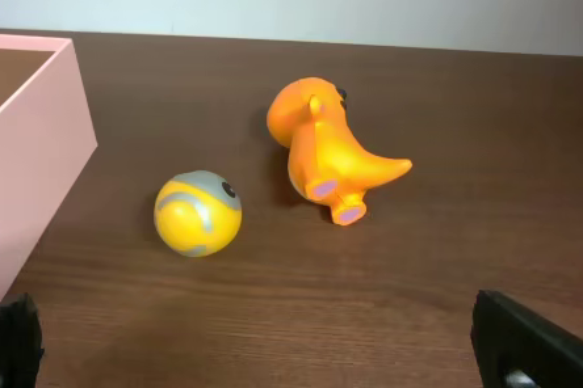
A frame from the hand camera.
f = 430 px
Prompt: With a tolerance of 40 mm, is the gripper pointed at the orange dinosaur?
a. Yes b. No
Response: b. No

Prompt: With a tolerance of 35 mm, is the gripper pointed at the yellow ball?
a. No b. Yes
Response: a. No

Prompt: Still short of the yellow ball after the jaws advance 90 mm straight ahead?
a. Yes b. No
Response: a. Yes

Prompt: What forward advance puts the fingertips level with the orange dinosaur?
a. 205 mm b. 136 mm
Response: a. 205 mm

